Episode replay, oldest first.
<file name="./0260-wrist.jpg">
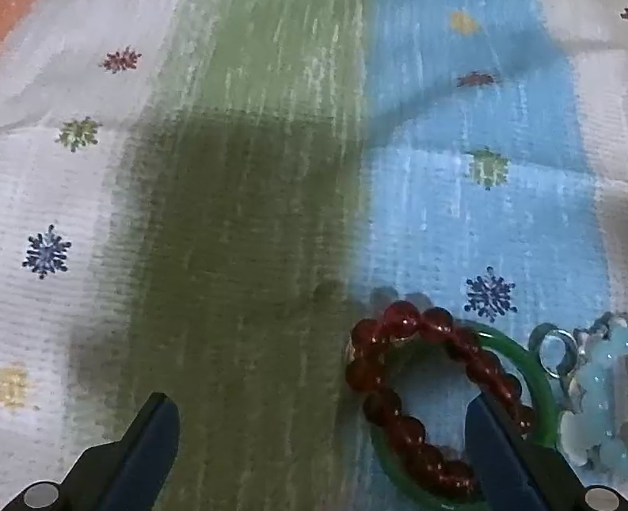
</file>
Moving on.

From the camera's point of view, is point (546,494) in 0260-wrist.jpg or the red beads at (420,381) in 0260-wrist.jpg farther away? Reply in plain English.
The red beads at (420,381) in 0260-wrist.jpg lies farther out.

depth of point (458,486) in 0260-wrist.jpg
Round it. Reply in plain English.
Depth: 15 cm.

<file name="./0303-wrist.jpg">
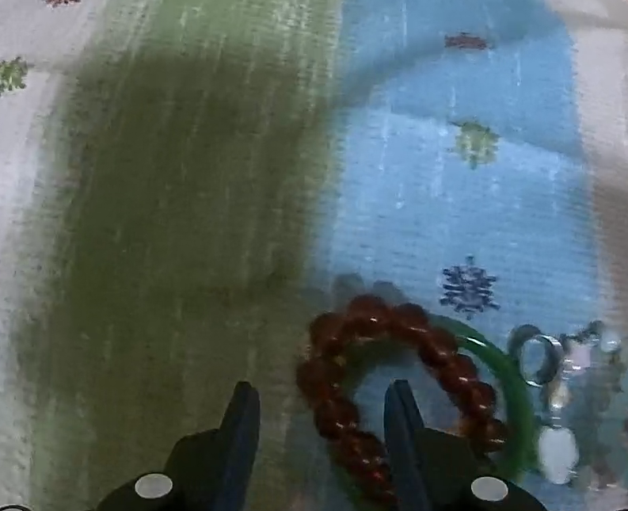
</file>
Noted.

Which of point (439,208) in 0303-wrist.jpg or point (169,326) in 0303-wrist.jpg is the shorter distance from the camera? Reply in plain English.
Closer: point (169,326) in 0303-wrist.jpg

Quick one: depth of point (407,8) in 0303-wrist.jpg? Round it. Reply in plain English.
Approximately 21 cm.

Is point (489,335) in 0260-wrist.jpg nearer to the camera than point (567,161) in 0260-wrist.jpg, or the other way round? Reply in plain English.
Point (489,335) in 0260-wrist.jpg sits closer.

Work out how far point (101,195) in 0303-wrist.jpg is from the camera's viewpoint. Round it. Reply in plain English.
Looks like 15 cm.

